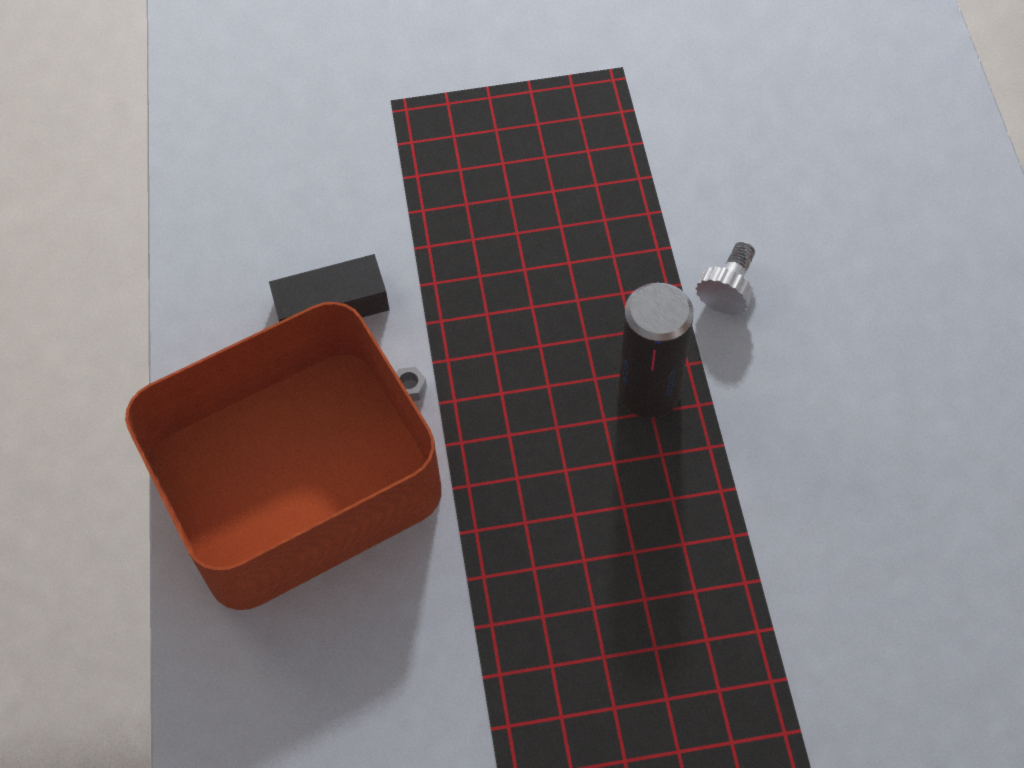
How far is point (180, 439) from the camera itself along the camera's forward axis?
3.922ft

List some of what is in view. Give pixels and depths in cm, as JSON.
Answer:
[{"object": "nut", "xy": [416, 377], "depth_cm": 121.2}, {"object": "bin", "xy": [286, 453], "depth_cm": 118.6}]

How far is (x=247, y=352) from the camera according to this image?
116.1 centimetres

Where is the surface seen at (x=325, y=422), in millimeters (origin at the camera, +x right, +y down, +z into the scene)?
(-158, 33, 1200)

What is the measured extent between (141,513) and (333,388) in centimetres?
78.2

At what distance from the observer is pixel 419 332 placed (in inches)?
49.02

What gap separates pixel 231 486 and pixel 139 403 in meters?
0.103

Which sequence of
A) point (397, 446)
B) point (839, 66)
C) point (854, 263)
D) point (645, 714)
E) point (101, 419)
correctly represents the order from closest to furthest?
point (645, 714) → point (397, 446) → point (854, 263) → point (839, 66) → point (101, 419)

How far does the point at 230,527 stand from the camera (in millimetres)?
1155

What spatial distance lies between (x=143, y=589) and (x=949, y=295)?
3.625 ft

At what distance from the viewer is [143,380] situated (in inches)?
78.72

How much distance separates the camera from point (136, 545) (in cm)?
187.6

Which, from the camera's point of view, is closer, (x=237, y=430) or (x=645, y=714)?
(x=645, y=714)

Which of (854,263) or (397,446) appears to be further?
(854,263)

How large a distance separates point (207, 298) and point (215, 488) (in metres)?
0.191

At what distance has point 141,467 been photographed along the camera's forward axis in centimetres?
193.2

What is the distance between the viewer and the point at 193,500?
116.7 centimetres

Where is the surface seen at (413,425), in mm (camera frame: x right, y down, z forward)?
(-80, 34, 1155)
